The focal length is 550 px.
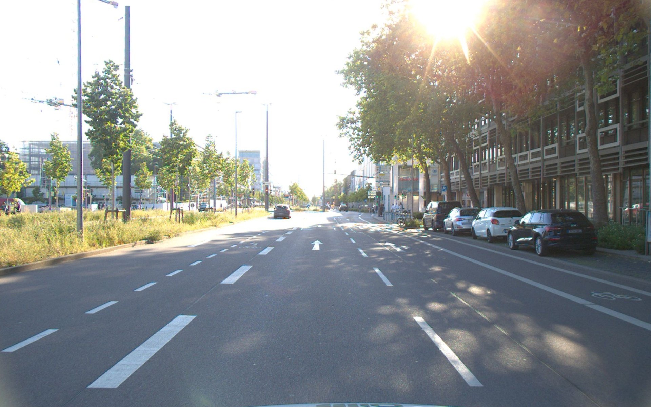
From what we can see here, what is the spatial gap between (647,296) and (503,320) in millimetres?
4021

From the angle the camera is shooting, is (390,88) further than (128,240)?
Yes

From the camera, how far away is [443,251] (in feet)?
61.0

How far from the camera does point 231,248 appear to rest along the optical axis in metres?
18.0

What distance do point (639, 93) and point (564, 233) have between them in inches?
694

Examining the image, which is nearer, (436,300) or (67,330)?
(67,330)

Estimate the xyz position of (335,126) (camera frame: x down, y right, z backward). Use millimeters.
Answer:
(-6678, 437, -51897)

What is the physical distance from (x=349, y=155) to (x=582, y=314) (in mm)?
45363

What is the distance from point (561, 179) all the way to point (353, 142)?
1991 centimetres

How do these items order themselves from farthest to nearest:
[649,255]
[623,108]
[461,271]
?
[623,108]
[649,255]
[461,271]

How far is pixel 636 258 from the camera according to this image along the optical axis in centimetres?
1580

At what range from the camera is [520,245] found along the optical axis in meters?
21.2

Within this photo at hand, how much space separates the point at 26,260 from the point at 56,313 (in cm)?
550

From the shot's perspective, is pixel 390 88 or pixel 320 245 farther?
pixel 390 88

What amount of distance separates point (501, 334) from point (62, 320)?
539 cm

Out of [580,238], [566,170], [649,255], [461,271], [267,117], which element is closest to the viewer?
[461,271]

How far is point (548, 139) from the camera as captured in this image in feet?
141

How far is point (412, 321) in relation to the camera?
284 inches

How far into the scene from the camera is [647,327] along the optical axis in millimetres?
7104

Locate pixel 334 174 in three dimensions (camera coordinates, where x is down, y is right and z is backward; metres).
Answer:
(-3.39, 0.56, -75.09)

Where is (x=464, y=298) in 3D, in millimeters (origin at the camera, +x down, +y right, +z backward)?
(1558, 2207, -9085)

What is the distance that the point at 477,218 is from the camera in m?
25.8

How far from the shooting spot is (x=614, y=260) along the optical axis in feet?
51.3
